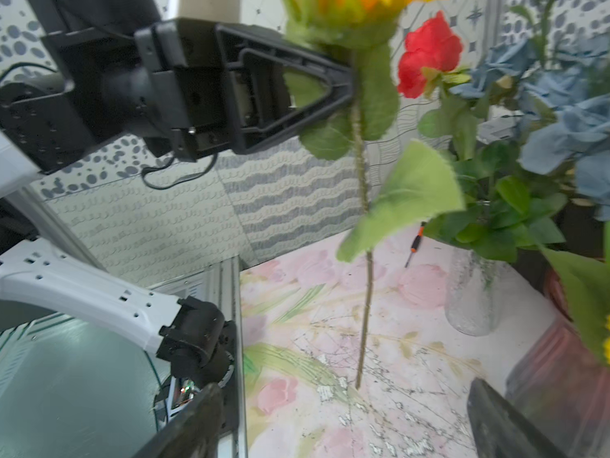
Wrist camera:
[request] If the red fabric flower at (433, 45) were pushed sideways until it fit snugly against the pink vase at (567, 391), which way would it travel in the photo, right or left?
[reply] right
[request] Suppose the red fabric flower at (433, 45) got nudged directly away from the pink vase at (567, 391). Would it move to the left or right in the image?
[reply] left
